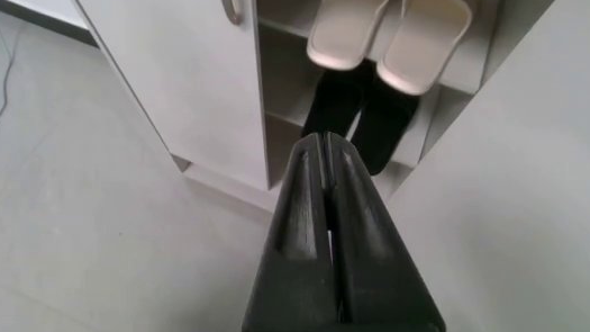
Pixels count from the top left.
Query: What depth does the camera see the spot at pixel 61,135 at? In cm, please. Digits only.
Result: 113.1
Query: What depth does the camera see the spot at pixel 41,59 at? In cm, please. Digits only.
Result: 123.1
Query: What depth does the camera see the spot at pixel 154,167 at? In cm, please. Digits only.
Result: 109.1
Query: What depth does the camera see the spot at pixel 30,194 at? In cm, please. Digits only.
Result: 106.2
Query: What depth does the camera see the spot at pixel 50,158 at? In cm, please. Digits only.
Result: 110.1
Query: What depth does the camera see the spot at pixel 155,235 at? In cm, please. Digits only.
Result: 101.8
